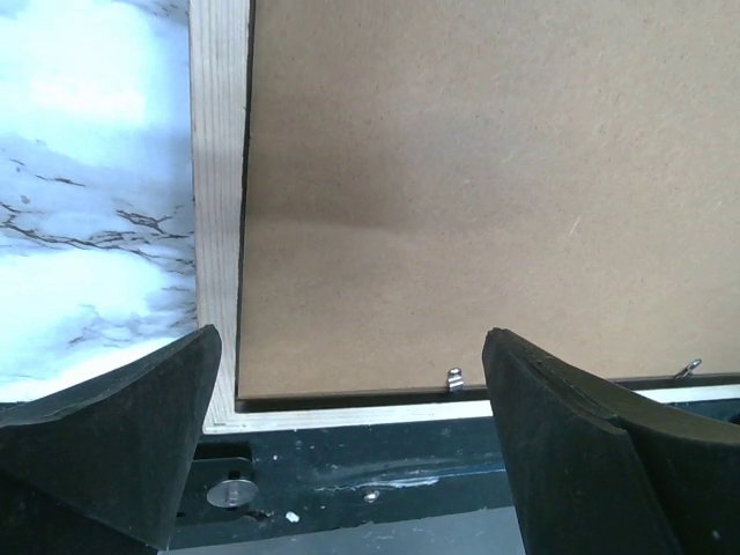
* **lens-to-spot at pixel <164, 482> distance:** 4.3 inches.
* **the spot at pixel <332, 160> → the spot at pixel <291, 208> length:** 1.0 inches.
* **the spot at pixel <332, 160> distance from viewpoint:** 6.7 inches.
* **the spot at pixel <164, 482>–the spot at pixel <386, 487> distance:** 9.4 inches.
